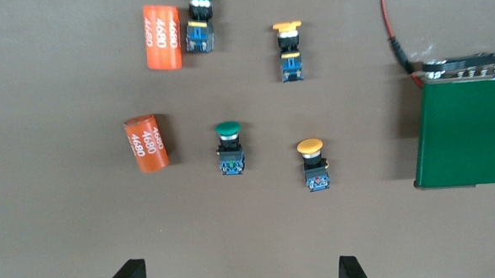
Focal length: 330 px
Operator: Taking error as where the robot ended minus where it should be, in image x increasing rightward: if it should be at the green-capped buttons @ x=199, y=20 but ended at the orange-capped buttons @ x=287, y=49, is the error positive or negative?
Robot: positive
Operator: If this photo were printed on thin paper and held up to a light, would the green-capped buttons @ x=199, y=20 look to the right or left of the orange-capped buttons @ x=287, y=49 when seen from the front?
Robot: left
